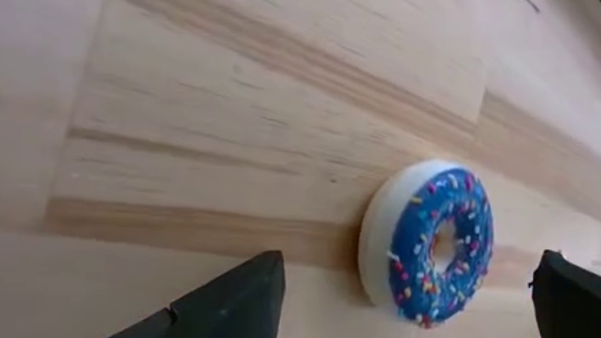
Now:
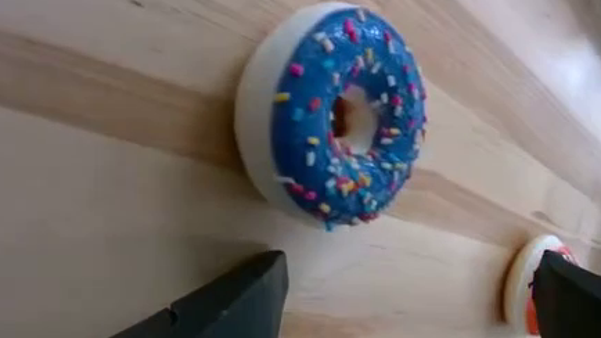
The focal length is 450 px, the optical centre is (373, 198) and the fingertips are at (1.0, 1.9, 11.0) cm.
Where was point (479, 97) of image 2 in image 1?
[545, 180]
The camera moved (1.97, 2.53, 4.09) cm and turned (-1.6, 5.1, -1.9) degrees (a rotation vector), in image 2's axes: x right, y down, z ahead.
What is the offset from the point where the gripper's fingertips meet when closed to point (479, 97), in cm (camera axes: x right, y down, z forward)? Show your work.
In image 1: (545, 180)
Lens distortion: small
Without the rotation = (545, 180) rotated by (1.6, -5.1, 1.9) degrees = (501, 173)
Disparity in y = 173 - 97 = 76 px
Pixels from centre = 173 - 198 = -25 px
Depth = (focal length · move down - pixels from centre · move ahead) / disparity = (450 · 2.53 - (-25) · 4.09) / 76 = (1138.5 - (-102.25)) / 76 = 1240.75 / 76 = 16.3 cm
Right of the camera = (x - centre x) · depth / focal length = (479 - 373) · 16.3 / 450 = 3.8 cm
Down from the camera = (y - centre y) · depth / focal length = (97 - 198) · 16.3 / 450 = -3.7 cm
Offset = (right, down, depth) - fingertips = (3.8, -3.7, 16.3) - (1.0, 1.9, 11.0) = (2.8, -5.6, 5.3) cm
Would the fingertips close on that exact spot? no
